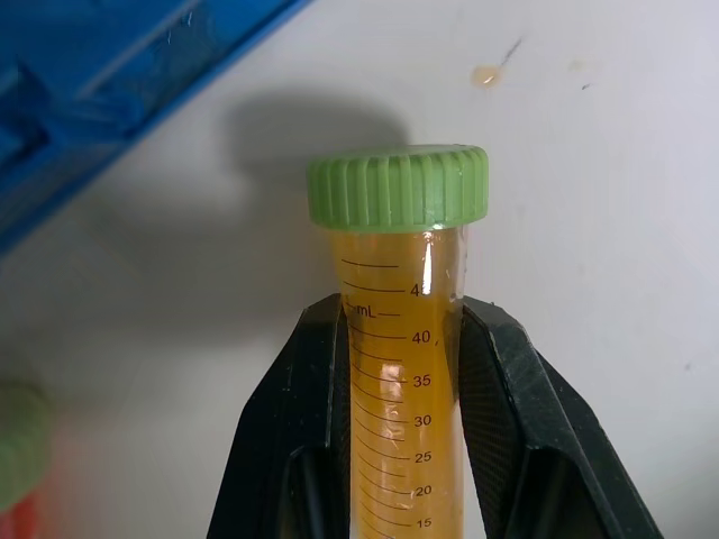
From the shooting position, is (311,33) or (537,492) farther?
(311,33)

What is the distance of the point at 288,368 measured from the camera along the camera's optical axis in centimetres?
7.4

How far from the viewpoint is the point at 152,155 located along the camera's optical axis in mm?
92

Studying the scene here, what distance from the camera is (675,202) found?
0.111m

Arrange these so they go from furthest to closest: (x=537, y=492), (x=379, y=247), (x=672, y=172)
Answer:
(x=672, y=172) → (x=379, y=247) → (x=537, y=492)

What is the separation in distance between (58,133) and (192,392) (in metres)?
0.063

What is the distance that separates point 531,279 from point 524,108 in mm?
41

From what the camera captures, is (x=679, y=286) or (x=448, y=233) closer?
(x=448, y=233)

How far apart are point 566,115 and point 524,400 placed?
7.0cm

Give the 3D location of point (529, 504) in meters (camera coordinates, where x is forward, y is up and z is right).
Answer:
(0.063, -0.034, 0.024)

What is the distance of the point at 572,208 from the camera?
0.350 ft

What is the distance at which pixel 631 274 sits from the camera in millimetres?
114

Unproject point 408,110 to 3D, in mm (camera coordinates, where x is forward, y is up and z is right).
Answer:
(96, 35, 10)

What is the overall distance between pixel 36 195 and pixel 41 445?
2.31 inches

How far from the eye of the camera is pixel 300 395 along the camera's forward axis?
0.068 m

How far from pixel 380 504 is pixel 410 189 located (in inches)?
2.88

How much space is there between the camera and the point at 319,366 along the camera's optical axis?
0.074 meters

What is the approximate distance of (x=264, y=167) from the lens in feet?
0.315

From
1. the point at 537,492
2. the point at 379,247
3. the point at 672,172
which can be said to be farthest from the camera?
the point at 672,172

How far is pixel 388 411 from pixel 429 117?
64mm

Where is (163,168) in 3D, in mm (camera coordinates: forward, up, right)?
(93, 22, -42)

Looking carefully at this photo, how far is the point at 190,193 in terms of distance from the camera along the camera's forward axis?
0.314 feet

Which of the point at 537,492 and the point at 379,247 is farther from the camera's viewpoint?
the point at 379,247
